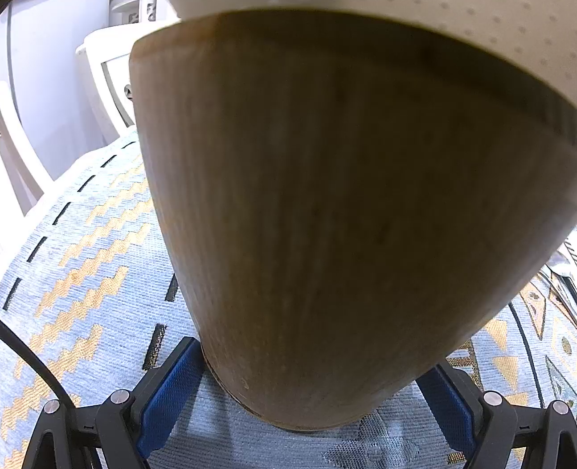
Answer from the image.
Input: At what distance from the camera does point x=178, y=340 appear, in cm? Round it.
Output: 11
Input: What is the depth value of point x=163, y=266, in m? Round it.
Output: 0.15
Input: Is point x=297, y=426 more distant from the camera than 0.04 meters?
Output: yes
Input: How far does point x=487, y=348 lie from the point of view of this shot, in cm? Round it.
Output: 12
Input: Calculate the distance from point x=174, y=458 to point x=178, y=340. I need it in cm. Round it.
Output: 6
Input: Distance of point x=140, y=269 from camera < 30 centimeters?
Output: yes
